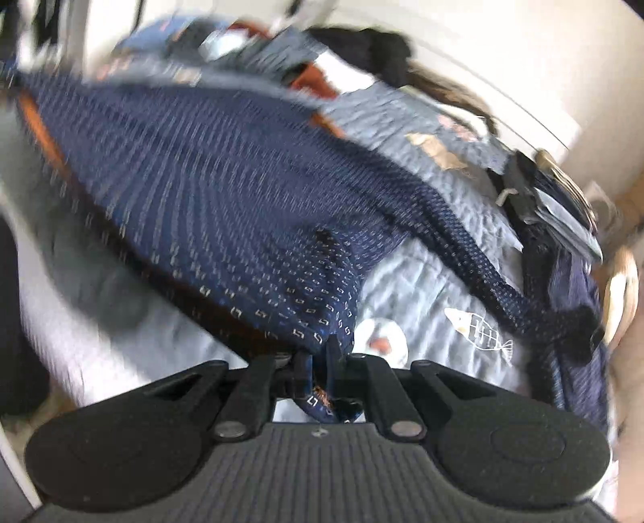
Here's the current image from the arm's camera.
### For the spot at (194, 34) and the spot at (518, 477), which is farther from the camera?
the spot at (194, 34)

### Can you tell me which is farther away, the spot at (169, 395) or the grey-blue quilted bed near (435, 281)?
the grey-blue quilted bed near (435, 281)

### camera to the spot at (527, 433) distance pls
46 mm

### I'm trying to figure out if the spot at (542, 90) or the spot at (394, 388) is closer to the camera. Which?
the spot at (394, 388)

### Using depth, how far is the spot at (292, 480) from the grey-blue quilted bed near (435, 281)?
278 mm

